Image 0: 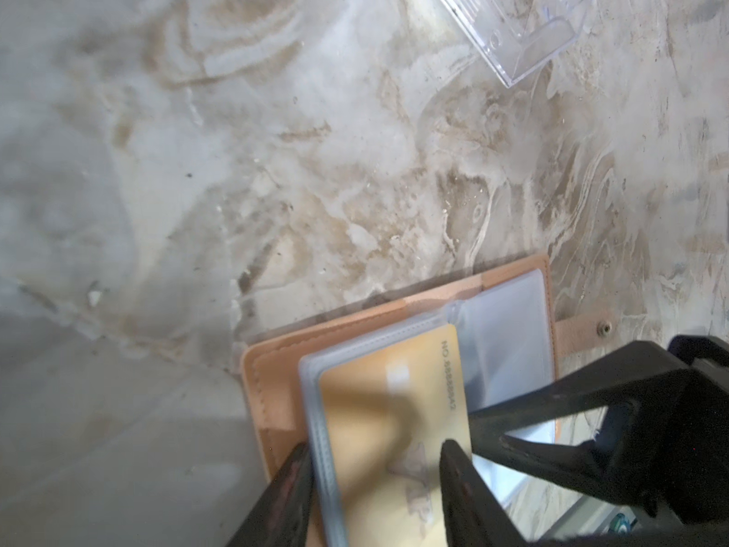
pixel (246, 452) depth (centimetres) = 9.0
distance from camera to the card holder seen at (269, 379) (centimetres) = 9.1
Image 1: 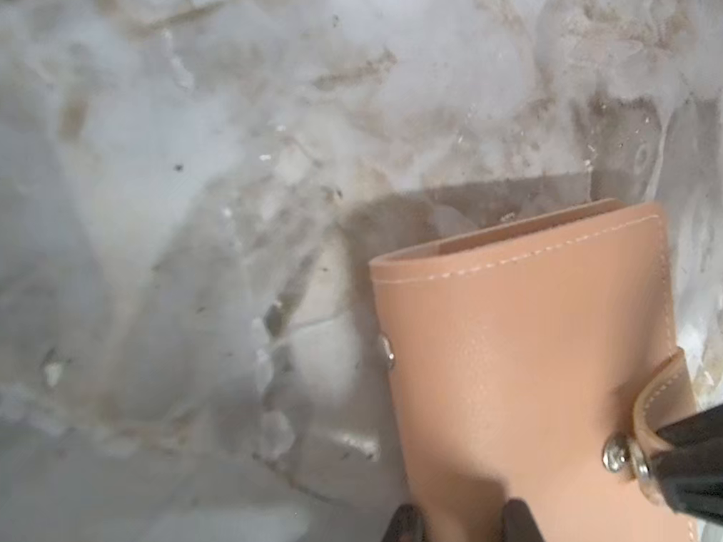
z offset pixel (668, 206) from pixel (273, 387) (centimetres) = 3.2
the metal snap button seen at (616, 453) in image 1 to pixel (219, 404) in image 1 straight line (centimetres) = 8.3
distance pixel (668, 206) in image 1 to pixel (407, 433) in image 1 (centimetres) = 10.1
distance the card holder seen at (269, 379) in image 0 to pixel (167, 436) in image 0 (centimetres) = 2.8
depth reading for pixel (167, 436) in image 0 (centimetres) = 8.1
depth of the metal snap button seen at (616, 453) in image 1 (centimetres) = 10.0
